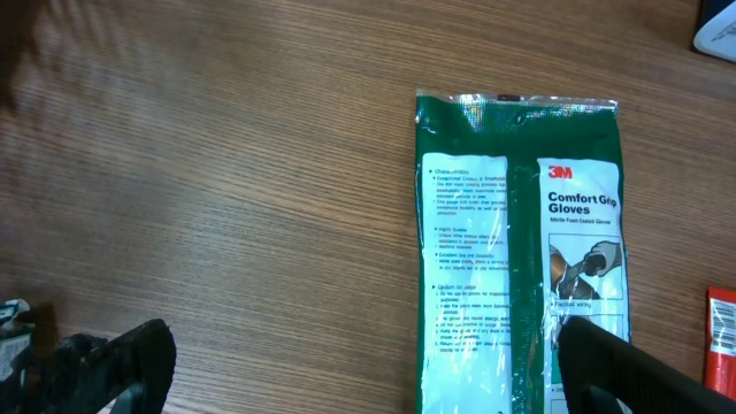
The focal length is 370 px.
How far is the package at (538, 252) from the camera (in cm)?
23.1
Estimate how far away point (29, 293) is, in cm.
21.8
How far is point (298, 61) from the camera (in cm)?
24.5
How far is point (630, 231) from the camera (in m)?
0.243
